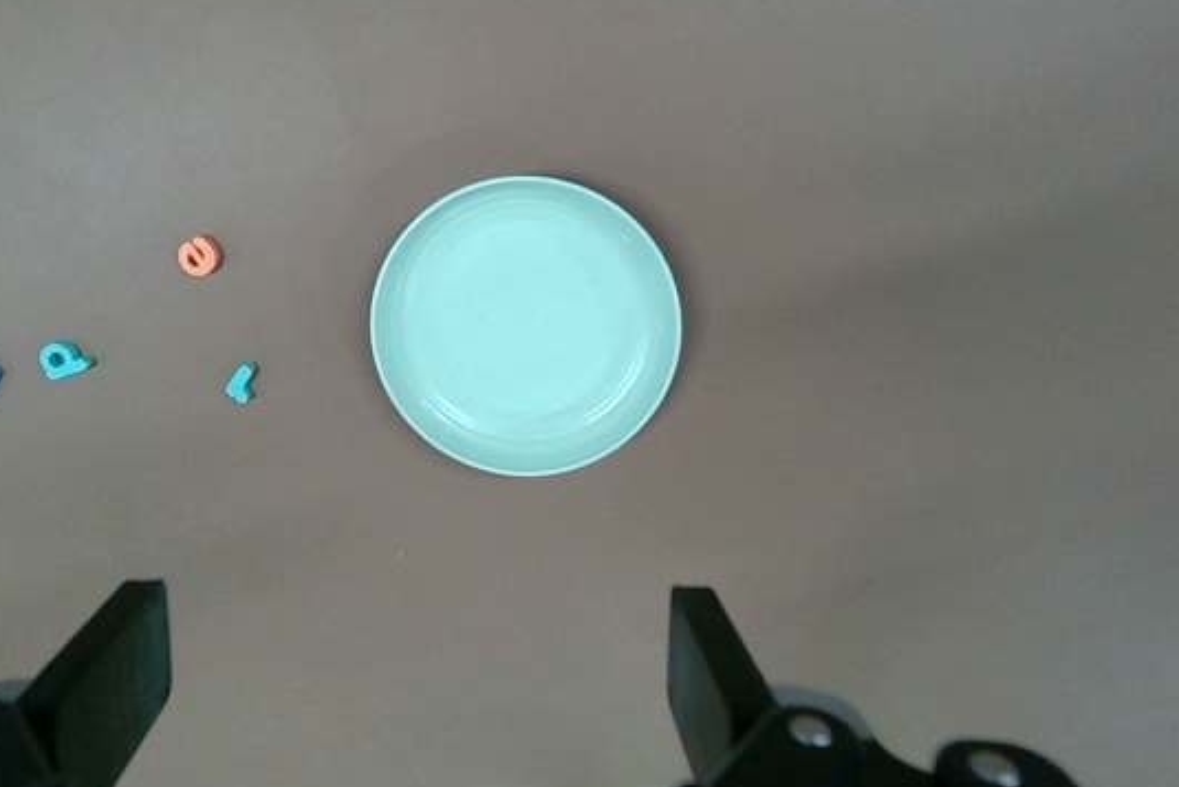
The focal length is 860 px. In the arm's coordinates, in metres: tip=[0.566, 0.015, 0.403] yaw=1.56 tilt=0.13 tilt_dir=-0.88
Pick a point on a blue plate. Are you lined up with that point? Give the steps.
Blue plate: at (525, 307)
Spot straight below the gripper: (521, 264)
Offset right in the image ≈ 0.002 m
Offset up in the image ≈ -0.029 m
Image right, in the arm's axes = (cos(yaw), sin(yaw)) = (cos(1.56), sin(1.56)) = (0.011, 1.000)
Image up, in the arm's axes = (-sin(yaw), cos(yaw)) = (-1.000, 0.011)
Move = offset right · image right + offset up · image up = 0.002 · (0.011, 1.000) + (-0.029) · (-1.000, 0.011) = (0.029, 0.002) m
Goal = tip + move = (0.566, 0.015) + (0.029, 0.002) = (0.595, 0.017) m
Length of the move = √(0.029² + 0.002²) = 0.029 m
Lined up (within 0.02 m)? 0.029 ≥ 0.02, so no
